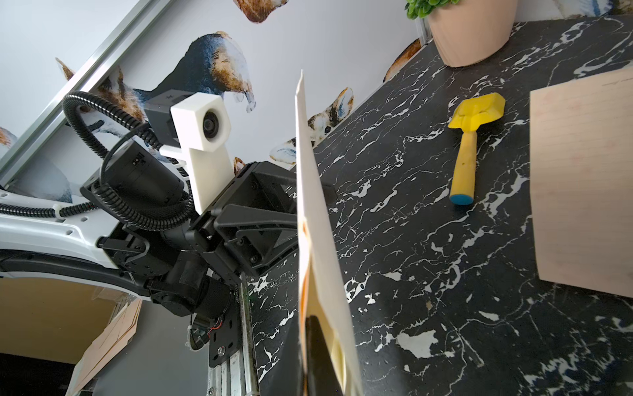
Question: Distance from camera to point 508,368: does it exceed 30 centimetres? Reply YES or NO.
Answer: NO

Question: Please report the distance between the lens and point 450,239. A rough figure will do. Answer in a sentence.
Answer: The camera sees point 450,239 at a depth of 28 centimetres.

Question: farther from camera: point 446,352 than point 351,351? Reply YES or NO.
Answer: YES

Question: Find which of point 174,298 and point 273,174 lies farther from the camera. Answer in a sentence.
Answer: Ranking point 174,298 and point 273,174 by depth, the farther comes out as point 174,298.

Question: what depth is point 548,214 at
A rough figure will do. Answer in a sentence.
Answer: Along the camera's viewing axis, point 548,214 is 24 centimetres out.

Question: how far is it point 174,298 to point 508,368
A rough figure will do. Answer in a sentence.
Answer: The vector from point 174,298 to point 508,368 has a length of 41 centimetres.

